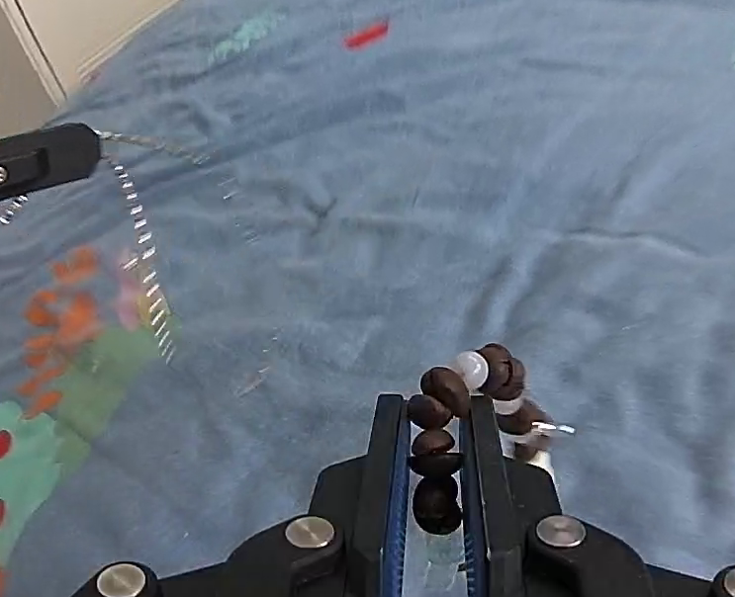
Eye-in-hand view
Query: depth from camera for the spot at pixel column 617, row 32
I need it in cm.
Result: Somewhere near 41.6 centimeters.
Query: What's the z-distance of the spot at pixel column 595, row 48 from the camera? I need it in cm.
Result: Around 40.5 centimeters.
Query: How distant is the spot at pixel column 524, row 219 from the spot at pixel column 307, row 478? I need it in cm.
Result: My estimate is 17.2 centimeters.
Query: how about the spot at pixel column 524, row 219, is it farther than 70 centimeters from the camera
Result: no
Query: Estimate the true distance between the spot at pixel column 595, row 48 and the spot at pixel column 410, row 87. I need it in cm.
Result: Best guess: 14.3 centimeters.
Query: Need depth of the spot at pixel column 410, row 87 from the camera. I need it in cm.
Result: Roughly 42.8 centimeters from the viewpoint.
Query: From the camera, how far is the spot at pixel column 307, row 478? I need it in cm.
Result: Roughly 26.2 centimeters.
Query: I'm trying to tell which is farther from the camera, the spot at pixel column 713, row 115 or the spot at pixel column 213, row 129.
Result: I'd go with the spot at pixel column 213, row 129.
